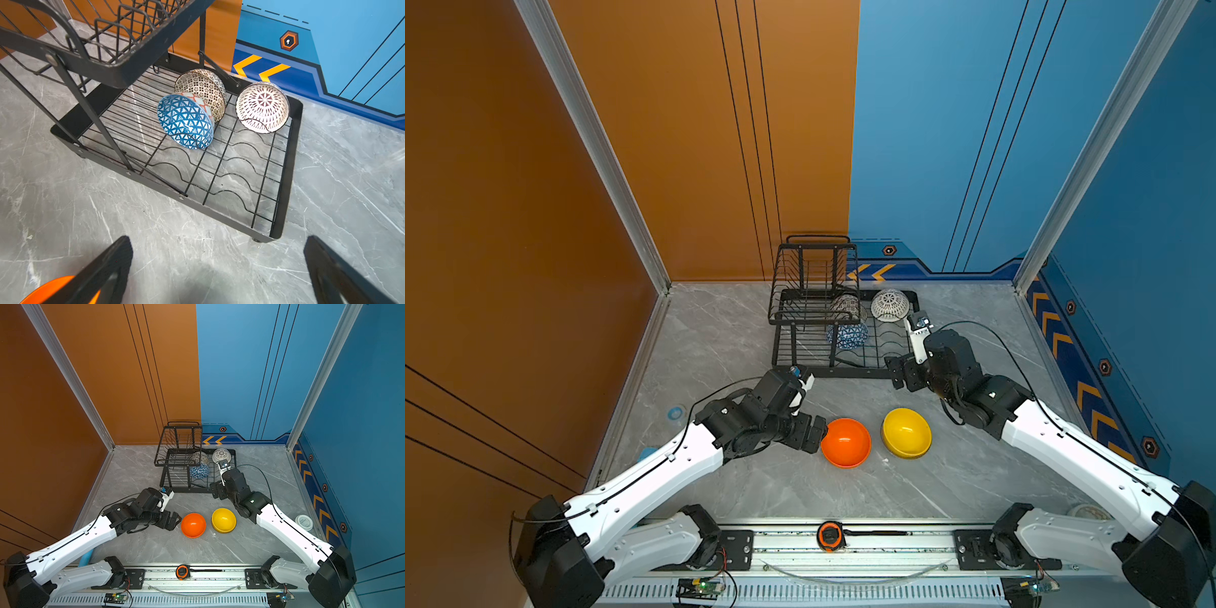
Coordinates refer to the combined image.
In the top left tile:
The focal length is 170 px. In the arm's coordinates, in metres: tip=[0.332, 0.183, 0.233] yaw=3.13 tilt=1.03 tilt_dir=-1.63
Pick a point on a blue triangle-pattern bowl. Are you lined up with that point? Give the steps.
Blue triangle-pattern bowl: pixel (184, 120)
Spot straight below the gripper: (210, 258)
Gap right in the image ≈ -0.060 m
Gap up in the image ≈ 0.199 m
Image right, in the arm's axes = (cos(yaw), sin(yaw)) = (cos(3.13), sin(3.13)) = (-1.000, 0.012)
Image up, in the arm's axes = (-sin(yaw), cos(yaw)) = (-0.012, -1.000)
Move = gap right * image right + gap up * image up = -0.060 * (-1.000, 0.012) + 0.199 * (-0.012, -1.000) = (0.058, -0.200) m
Target = tip + move = (0.332, 0.183) + (0.058, -0.200) = (0.390, -0.017) m
Distance to move = sqrt(0.058^2 + (-0.200)^2) = 0.208 m
Lined up (within 0.02 m)? 0.208 >= 0.02, so no
